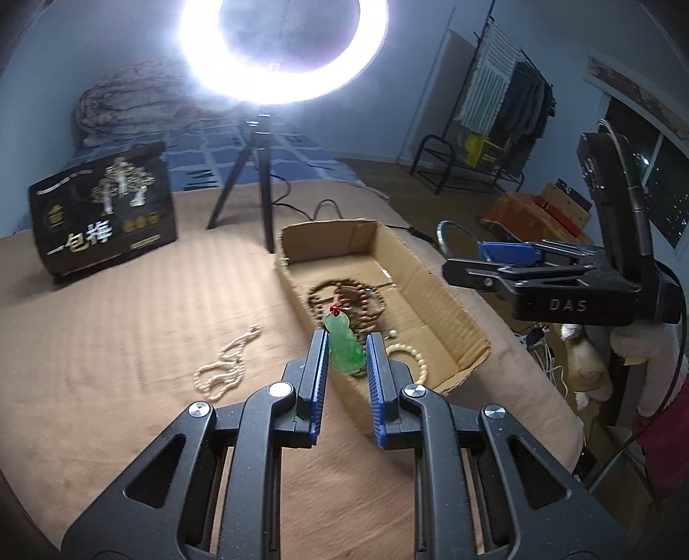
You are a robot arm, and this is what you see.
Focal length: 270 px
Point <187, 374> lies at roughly 0.22 meters from the camera.
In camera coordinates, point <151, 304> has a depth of 0.26 meters.
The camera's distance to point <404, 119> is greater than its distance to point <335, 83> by 1.57 meters.
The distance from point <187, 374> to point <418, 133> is 2.36 meters.
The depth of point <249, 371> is 0.25 meters.
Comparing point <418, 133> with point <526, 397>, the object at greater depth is point <418, 133>.
